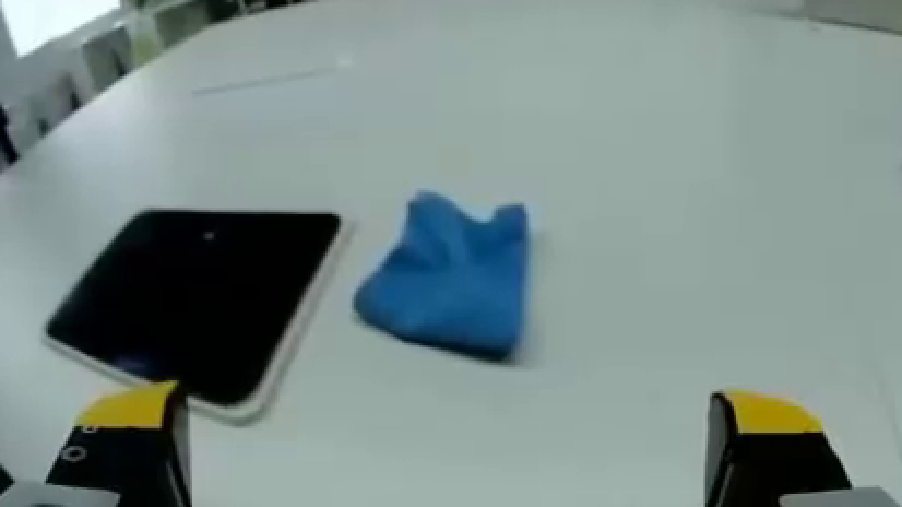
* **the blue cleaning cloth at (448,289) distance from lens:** 9 in
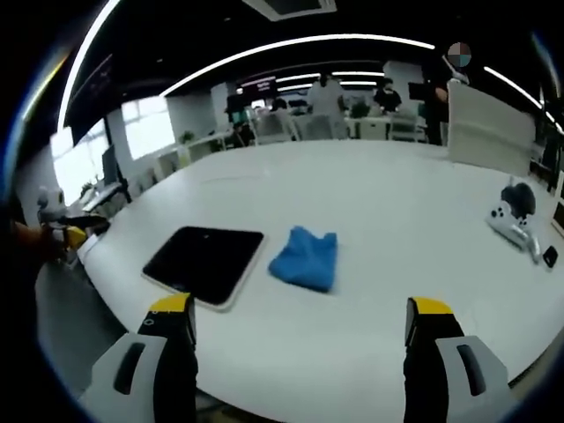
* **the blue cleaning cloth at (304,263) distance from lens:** 9 in
